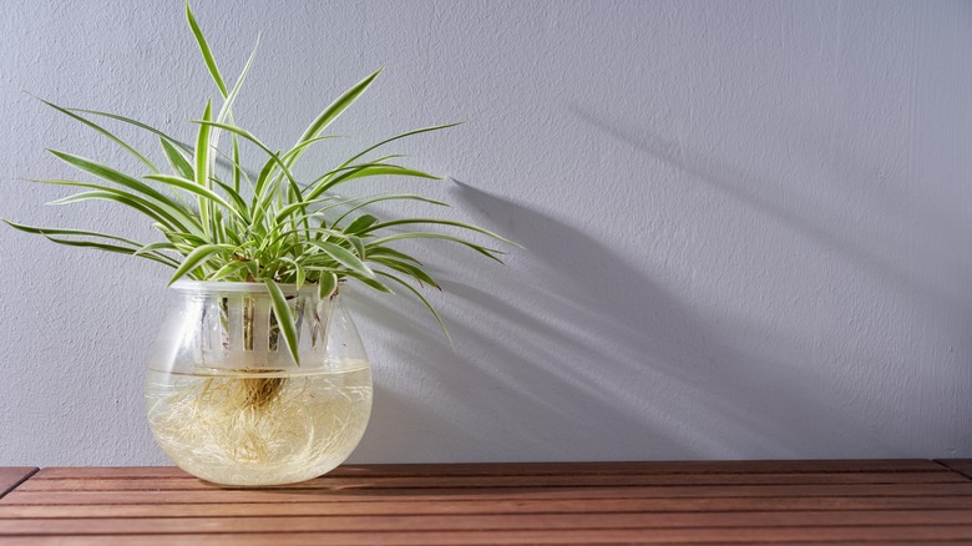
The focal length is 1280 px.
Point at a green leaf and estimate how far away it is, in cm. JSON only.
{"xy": [131, 185], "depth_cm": 78.8}
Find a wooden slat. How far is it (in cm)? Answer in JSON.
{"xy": [543, 484], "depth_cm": 82.7}
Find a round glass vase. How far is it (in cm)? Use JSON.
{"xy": [257, 385], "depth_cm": 77.3}
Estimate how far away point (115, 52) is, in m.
0.87
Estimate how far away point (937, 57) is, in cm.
90.8
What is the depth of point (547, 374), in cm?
89.5
